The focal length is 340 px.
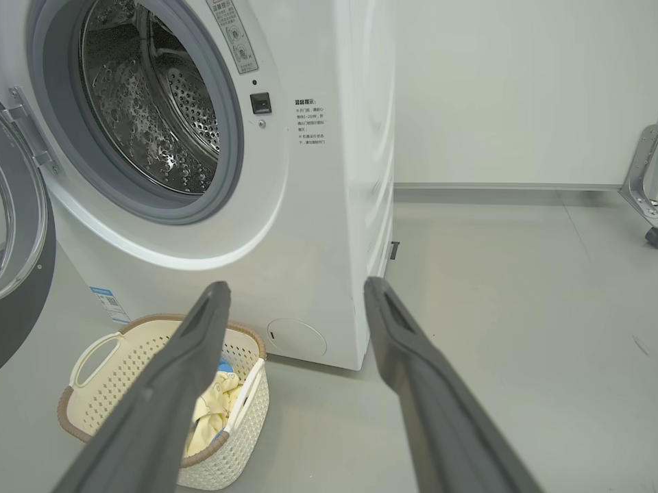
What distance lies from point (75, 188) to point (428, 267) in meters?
0.749

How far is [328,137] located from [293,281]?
0.226 metres

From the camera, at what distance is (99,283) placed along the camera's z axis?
0.666m

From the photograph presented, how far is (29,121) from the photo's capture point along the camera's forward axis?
18.32 inches

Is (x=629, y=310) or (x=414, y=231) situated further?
(x=414, y=231)

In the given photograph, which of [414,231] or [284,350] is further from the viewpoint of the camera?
[414,231]

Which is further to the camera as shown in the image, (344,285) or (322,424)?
(322,424)

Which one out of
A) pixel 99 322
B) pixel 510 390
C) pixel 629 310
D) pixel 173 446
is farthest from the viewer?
pixel 99 322

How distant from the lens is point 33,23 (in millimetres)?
375

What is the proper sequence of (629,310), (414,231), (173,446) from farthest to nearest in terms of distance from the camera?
1. (414,231)
2. (629,310)
3. (173,446)

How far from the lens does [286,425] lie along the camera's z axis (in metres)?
0.556

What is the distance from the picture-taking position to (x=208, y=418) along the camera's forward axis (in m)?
0.458

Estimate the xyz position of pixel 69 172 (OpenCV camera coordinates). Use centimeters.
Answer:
(-42.2, -12.0, 51.9)

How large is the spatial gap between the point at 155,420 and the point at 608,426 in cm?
67.1

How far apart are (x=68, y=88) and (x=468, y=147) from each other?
2.965ft

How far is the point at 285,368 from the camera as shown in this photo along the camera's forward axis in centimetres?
64.5

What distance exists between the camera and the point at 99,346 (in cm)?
52.9

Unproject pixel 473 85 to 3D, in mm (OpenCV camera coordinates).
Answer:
(353, -394, 869)

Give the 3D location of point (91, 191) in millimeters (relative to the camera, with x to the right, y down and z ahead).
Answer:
(-393, -91, 533)

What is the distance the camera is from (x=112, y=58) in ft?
1.756

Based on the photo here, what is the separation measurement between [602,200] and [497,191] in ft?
0.871

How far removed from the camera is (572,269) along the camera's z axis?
80.0 cm

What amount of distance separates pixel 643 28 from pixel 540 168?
349 millimetres
